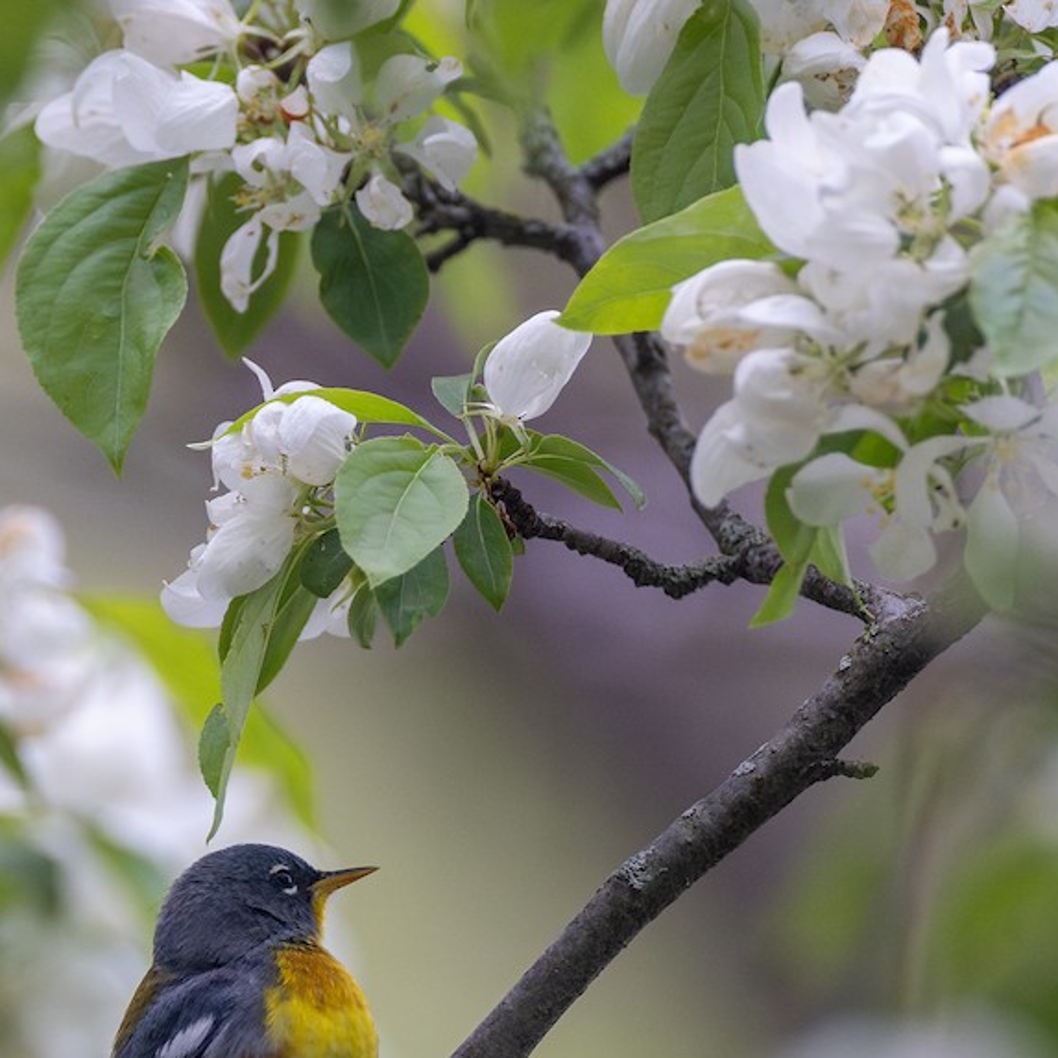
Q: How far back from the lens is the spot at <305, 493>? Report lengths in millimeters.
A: About 437 mm from the camera.
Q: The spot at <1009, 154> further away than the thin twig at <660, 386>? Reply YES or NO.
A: NO
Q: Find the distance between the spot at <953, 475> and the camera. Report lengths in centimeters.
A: The spot at <953, 475> sits about 40.0 cm away.
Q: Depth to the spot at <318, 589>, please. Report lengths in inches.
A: About 17.1 in from the camera.
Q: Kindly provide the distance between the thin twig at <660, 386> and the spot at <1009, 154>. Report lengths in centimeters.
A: About 12.3 cm apart.
